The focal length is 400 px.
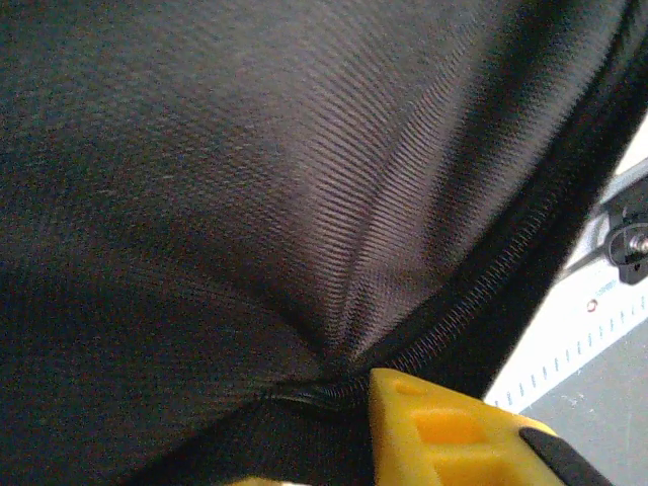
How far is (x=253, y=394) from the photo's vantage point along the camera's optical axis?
0.256 ft

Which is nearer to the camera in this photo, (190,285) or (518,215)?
(190,285)

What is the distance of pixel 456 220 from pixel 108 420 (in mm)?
94

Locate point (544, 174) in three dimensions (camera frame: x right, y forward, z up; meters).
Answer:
(0.063, 0.113, 0.019)

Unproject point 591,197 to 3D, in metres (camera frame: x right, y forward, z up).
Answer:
(0.074, 0.109, 0.012)

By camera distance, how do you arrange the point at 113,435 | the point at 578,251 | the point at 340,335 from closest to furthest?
the point at 113,435 < the point at 340,335 < the point at 578,251

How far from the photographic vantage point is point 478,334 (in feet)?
0.35

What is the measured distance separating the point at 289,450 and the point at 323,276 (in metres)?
0.04

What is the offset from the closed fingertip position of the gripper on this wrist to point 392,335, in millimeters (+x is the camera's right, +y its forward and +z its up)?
(16, 12, 10)

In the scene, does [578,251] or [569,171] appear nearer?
[569,171]

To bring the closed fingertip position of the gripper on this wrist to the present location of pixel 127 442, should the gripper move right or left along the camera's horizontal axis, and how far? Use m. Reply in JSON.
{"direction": "left", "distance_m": 0.033}

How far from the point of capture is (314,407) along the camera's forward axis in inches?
3.41

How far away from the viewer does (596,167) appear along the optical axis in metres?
0.11

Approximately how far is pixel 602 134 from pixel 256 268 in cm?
10.3

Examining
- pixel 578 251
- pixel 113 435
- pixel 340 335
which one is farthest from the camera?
pixel 578 251

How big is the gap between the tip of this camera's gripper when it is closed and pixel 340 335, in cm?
1.3

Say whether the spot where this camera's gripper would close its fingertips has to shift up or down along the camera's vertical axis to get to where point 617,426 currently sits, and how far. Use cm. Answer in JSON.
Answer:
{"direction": "down", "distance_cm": 12.6}

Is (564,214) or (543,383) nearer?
(564,214)

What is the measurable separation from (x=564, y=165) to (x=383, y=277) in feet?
0.20

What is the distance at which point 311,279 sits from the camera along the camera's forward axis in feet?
0.29

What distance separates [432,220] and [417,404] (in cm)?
5.4

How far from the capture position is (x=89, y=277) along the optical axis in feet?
0.24

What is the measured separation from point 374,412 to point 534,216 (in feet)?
0.23

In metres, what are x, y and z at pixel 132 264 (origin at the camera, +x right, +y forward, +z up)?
(-0.037, 0.076, -0.004)

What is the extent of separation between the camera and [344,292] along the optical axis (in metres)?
0.10

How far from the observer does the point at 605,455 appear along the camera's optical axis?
351 millimetres

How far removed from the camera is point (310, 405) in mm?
86
